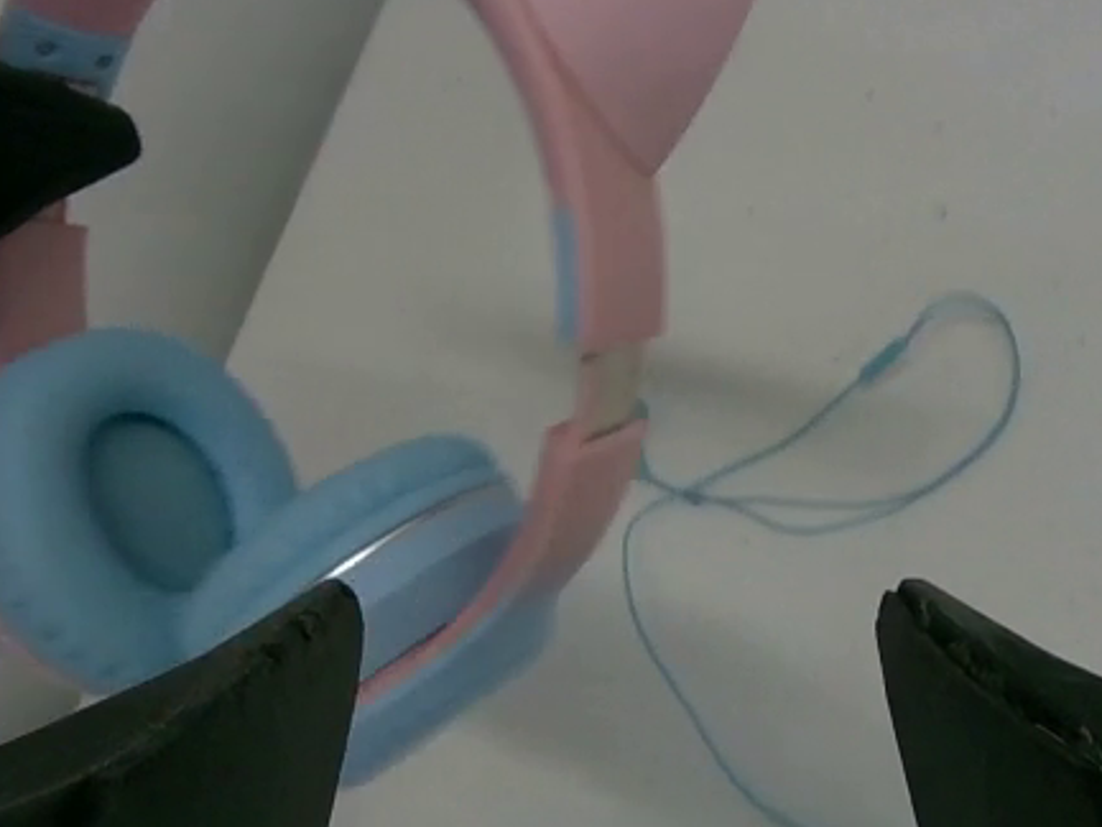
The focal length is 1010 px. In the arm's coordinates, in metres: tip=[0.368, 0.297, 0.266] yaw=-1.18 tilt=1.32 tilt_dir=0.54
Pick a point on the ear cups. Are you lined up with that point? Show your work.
Ear cups: pixel (85, 491)
Going straight down, the gripper lands at: (1003, 786)
Error right in the picture ≈ -0.136 m
Error up in the picture ≈ 0.045 m
Picture right, in the arm's axes = (cos(yaw), sin(yaw)) = (cos(-1.18), sin(-1.18)) = (0.381, -0.925)
Picture up, in the arm's axes = (-sin(yaw), cos(yaw)) = (0.925, 0.381)
Move = error right × picture right + error up × picture up = -0.136 × (0.381, -0.925) + 0.045 × (0.925, 0.381) = (-0.010, 0.143) m
New position = tip + move = (0.368, 0.297) + (-0.010, 0.143) = (0.358, 0.440) m
Distance to move = √((-0.010)² + 0.143²) = 0.143 m
Lined up (within 0.02 m)? 0.143 ≥ 0.02, so no
